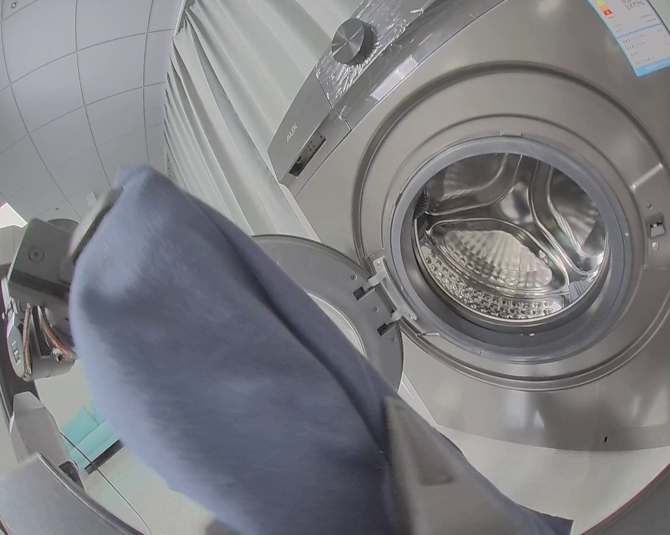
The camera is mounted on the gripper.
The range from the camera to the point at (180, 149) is 205.1 cm.
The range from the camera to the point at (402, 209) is 31.1 cm.
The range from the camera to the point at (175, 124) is 188.8 cm.
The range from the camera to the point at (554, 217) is 36.0 cm.
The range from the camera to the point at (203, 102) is 134.3 cm.
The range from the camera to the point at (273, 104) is 100.2 cm.
